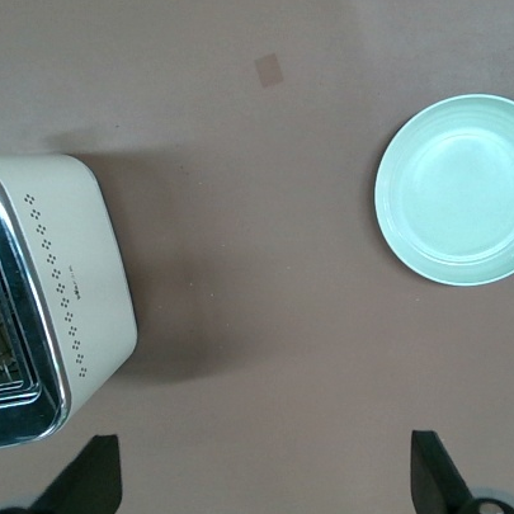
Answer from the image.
From which side should air be blown at the pale green plate @ 471,175 to move it away from the photo's middle, left or right?
Left
Which thirds line would the toaster have to cross the centre of the frame to reach: right or left?
Right
If someone said the camera shows the toaster on the gripper's right, would you disagree or agree?
Disagree
Which side edge, left or right, would the pale green plate @ 471,175 leave the frame through if it took the longest horizontal path out?
Left
